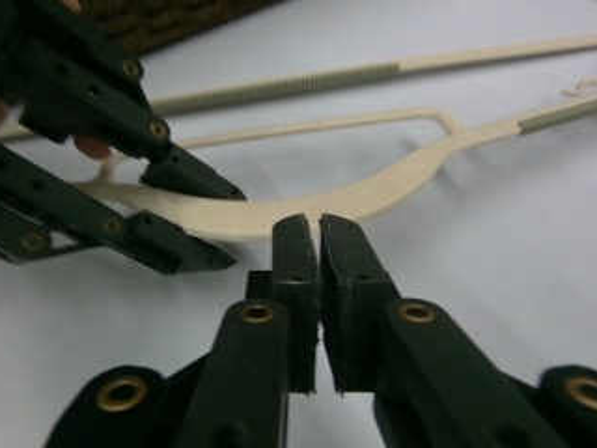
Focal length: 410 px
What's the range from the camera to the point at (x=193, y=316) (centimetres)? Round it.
16
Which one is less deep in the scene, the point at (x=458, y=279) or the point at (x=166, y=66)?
point at (x=458, y=279)
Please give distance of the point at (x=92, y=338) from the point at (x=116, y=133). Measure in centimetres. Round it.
8
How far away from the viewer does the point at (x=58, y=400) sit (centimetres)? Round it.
15
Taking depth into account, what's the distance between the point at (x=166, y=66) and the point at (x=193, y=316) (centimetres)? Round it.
17
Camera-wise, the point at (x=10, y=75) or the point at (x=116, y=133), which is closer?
point at (x=10, y=75)
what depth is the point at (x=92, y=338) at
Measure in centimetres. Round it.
16
